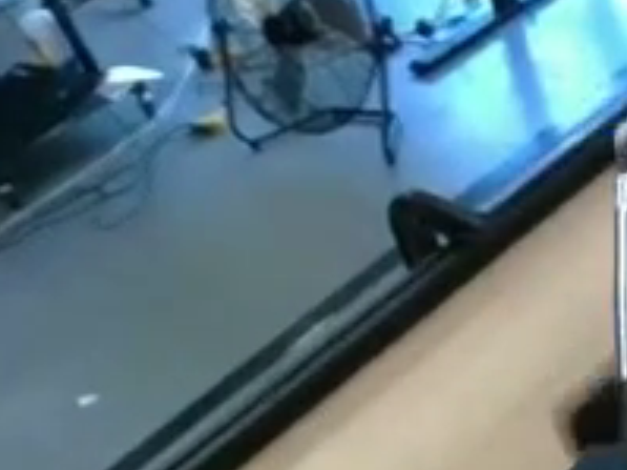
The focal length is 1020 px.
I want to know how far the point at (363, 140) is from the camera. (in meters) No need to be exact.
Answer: It's 2.9 m away.
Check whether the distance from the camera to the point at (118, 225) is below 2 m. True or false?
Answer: false
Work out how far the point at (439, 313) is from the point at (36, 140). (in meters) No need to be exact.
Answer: 3.2 m
